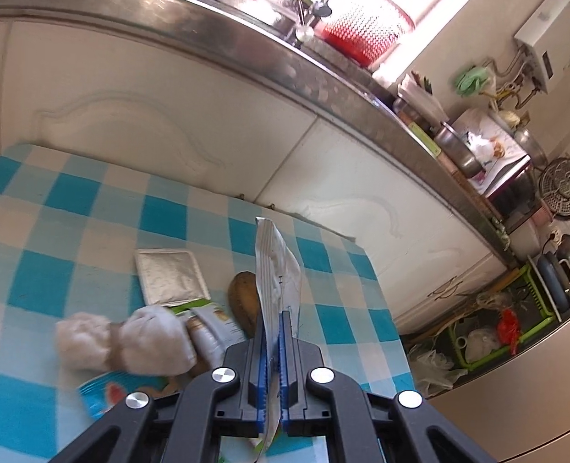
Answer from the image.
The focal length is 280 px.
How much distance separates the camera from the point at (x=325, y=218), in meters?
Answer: 0.478 meters
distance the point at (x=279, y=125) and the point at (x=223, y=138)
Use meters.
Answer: 0.070 meters
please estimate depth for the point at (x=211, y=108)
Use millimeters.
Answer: 292 millimeters
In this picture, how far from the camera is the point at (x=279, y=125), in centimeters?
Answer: 32.8 centimeters
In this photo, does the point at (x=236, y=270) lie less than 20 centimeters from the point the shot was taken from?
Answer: no
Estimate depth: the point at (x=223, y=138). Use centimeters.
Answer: 32.6 centimeters
